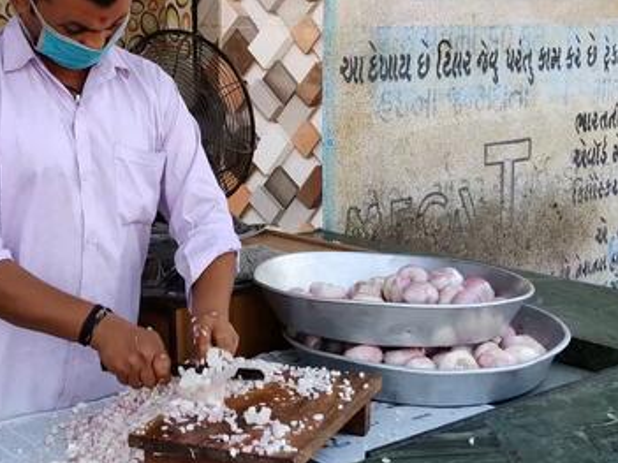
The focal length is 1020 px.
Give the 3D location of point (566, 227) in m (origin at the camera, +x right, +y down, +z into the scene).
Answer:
(1.36, -0.02, 5.58)

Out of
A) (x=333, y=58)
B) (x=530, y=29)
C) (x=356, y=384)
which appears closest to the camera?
(x=356, y=384)

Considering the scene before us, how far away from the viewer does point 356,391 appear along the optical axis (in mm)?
1744

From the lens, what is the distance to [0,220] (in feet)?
6.44

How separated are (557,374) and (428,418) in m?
0.53

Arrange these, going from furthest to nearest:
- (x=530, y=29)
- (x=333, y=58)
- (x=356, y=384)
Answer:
(x=530, y=29) > (x=333, y=58) > (x=356, y=384)

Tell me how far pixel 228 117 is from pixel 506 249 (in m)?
2.63

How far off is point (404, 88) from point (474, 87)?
0.53 m

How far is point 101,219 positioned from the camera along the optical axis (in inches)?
80.6

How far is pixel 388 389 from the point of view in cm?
199

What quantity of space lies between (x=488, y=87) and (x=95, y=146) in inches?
126

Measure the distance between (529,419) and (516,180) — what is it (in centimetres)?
342

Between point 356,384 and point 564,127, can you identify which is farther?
point 564,127

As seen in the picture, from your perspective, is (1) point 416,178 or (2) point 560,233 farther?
(2) point 560,233

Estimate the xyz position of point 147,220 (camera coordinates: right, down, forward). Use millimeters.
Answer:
(-346, -22, 2161)

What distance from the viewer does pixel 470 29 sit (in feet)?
15.5

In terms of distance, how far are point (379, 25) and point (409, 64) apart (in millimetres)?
283

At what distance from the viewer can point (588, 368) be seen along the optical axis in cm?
235

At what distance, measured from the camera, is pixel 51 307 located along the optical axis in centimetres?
176

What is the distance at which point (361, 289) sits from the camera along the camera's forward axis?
88.7 inches

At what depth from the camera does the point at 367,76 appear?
4.21 meters

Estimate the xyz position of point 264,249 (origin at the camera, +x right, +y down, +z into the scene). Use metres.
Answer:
(-0.12, 0.05, 2.71)
